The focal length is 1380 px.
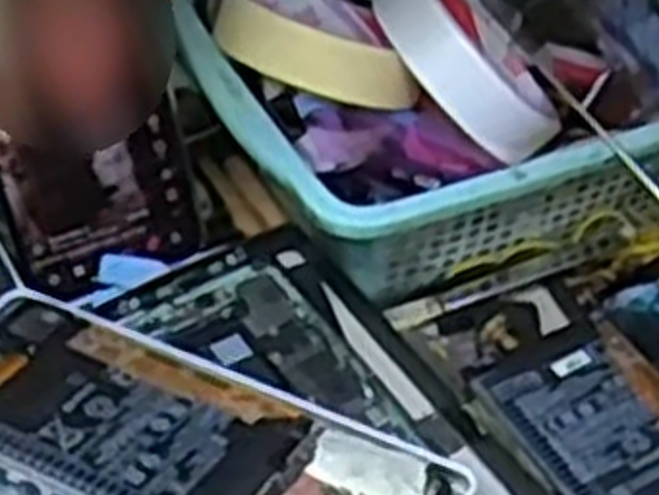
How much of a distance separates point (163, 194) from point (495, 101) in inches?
5.26

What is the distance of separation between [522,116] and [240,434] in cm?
19.8

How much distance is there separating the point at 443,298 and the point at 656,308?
0.084 meters

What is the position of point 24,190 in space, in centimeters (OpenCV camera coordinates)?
(-11.2, -2.1, 52.0)

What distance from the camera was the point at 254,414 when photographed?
1.415 feet

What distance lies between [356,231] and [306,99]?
0.250ft

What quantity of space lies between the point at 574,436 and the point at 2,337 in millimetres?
198

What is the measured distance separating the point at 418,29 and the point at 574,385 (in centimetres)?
15.0

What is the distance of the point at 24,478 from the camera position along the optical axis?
1.337ft

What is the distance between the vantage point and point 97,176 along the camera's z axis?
20.82 inches

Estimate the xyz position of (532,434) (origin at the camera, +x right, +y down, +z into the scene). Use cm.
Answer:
(7.2, 6.6, 48.7)

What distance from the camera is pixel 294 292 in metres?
0.496

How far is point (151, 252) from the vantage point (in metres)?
0.544

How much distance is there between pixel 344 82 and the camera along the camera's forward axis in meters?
0.548

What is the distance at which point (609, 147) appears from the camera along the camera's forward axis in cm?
51.6

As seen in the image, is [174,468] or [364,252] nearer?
[174,468]

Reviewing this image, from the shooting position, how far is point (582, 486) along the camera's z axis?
469mm

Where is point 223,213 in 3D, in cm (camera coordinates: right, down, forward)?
(-4.4, -1.4, 57.7)

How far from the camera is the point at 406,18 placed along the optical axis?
21.32 inches
